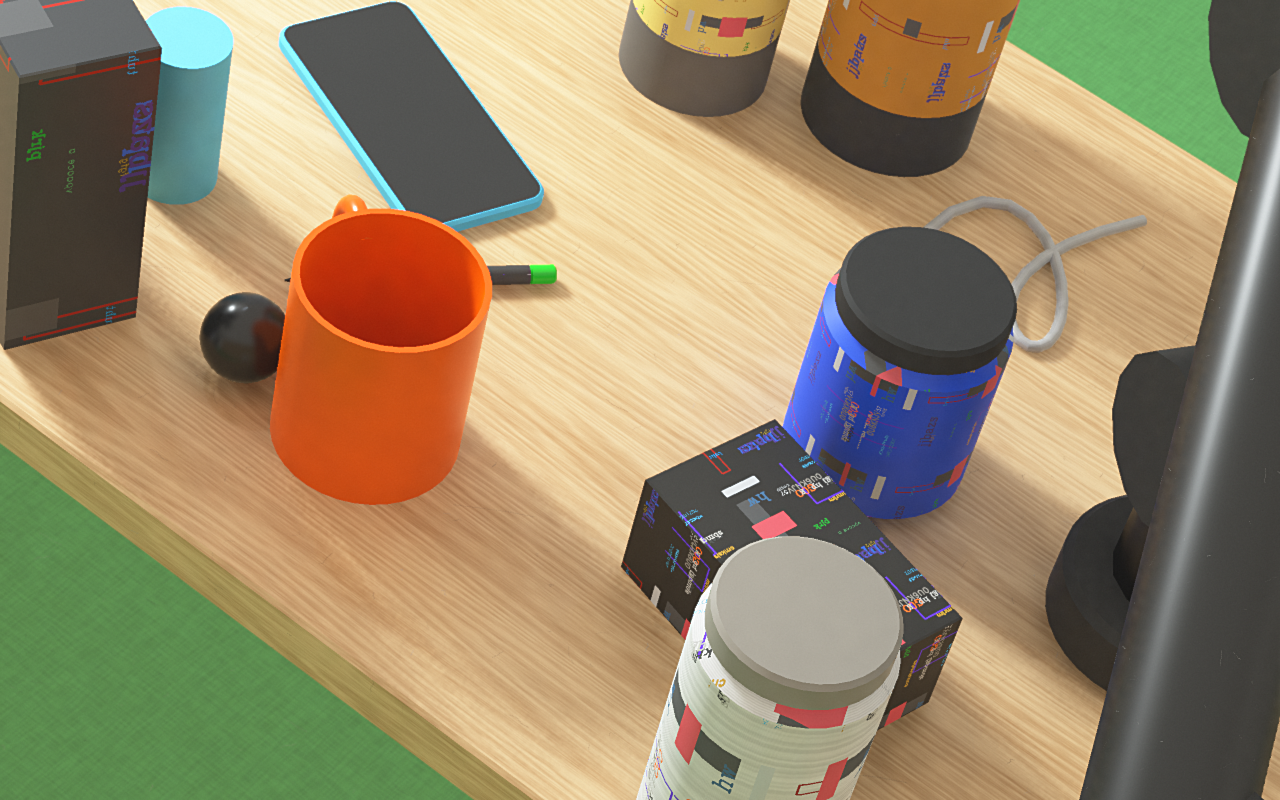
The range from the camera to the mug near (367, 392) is 1.3 m.
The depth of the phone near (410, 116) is 1.5 m.
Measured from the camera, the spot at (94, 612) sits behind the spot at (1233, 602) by 1.2 m.
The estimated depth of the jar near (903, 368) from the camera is 1.4 m.
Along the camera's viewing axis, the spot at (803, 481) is 1.4 m out.
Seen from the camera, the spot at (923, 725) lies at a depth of 1.4 m.
